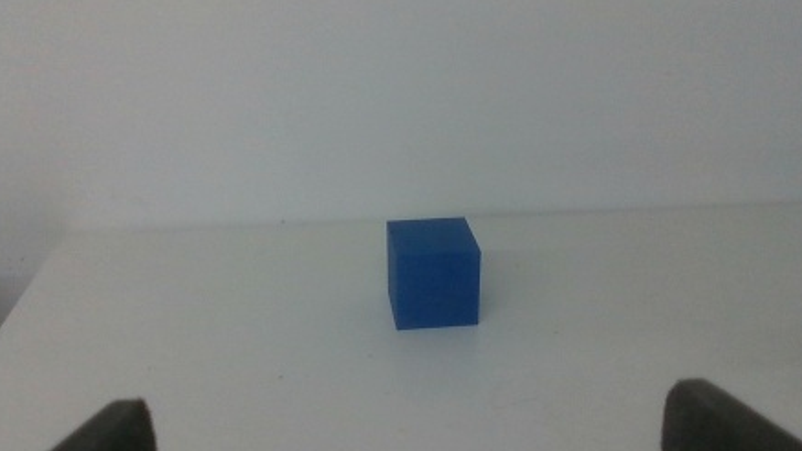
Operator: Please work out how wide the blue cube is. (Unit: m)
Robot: 0.053
